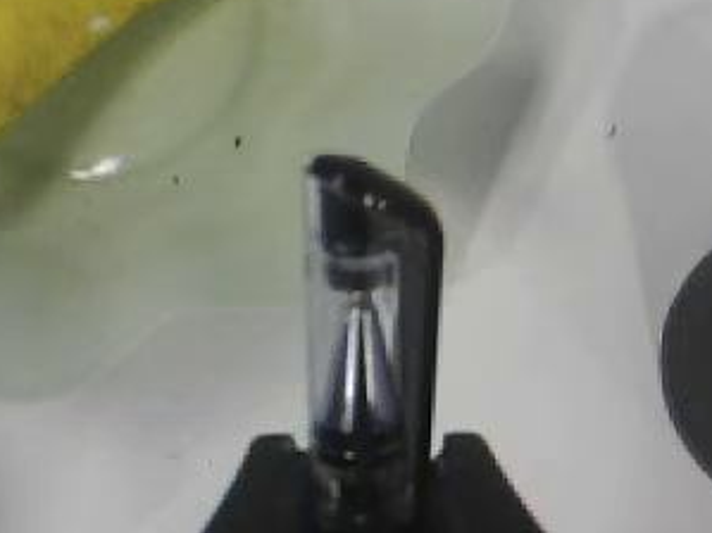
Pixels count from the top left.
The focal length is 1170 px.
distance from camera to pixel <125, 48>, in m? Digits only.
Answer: 0.329
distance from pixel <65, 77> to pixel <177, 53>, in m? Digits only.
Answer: 0.032
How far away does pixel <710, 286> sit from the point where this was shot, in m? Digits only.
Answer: 0.268
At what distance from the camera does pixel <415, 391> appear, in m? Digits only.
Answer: 0.114
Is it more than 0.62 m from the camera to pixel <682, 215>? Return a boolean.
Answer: False
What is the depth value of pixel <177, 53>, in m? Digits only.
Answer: 0.330
